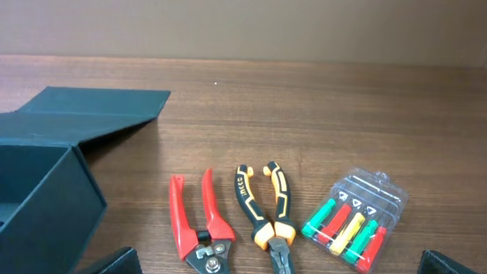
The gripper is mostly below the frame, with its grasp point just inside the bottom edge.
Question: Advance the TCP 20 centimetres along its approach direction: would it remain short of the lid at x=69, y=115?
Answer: Yes.

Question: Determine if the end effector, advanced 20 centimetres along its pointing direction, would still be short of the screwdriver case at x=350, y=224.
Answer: No.

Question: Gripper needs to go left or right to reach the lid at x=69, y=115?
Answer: Left.

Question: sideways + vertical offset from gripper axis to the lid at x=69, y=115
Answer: Left by 30.5 centimetres, down by 4.2 centimetres.

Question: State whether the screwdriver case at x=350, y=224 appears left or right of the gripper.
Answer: Right.

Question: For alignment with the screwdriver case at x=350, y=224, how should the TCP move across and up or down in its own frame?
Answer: Right by 6.7 centimetres, down by 10.3 centimetres.

